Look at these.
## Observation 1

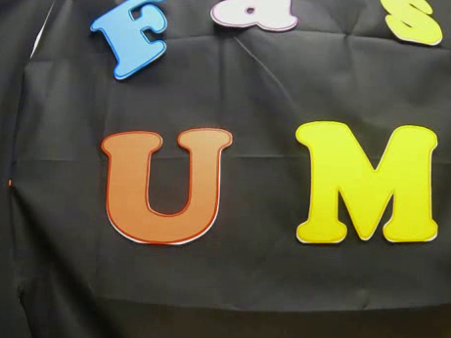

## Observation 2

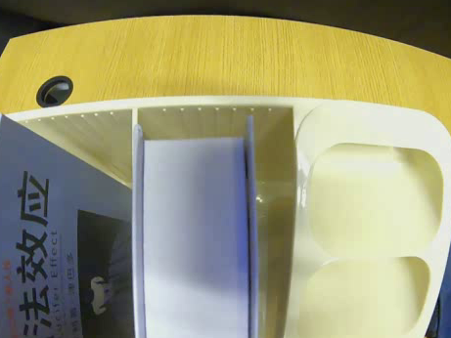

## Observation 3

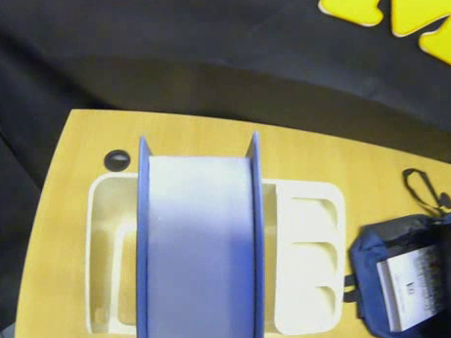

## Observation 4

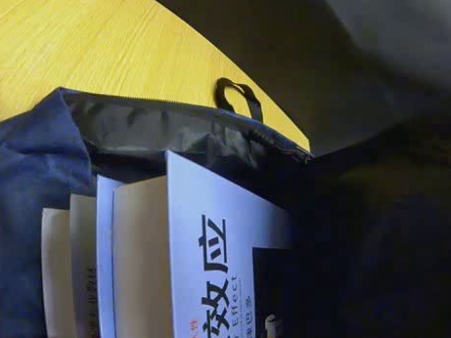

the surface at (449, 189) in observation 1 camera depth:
59.7 centimeters
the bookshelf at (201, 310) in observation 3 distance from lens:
9.1 centimeters
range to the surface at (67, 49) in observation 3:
51.4 centimeters
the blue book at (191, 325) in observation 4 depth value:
8.2 centimeters
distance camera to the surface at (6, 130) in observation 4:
14.3 centimeters
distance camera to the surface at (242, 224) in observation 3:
10.6 centimeters
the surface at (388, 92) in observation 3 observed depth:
59.2 centimeters
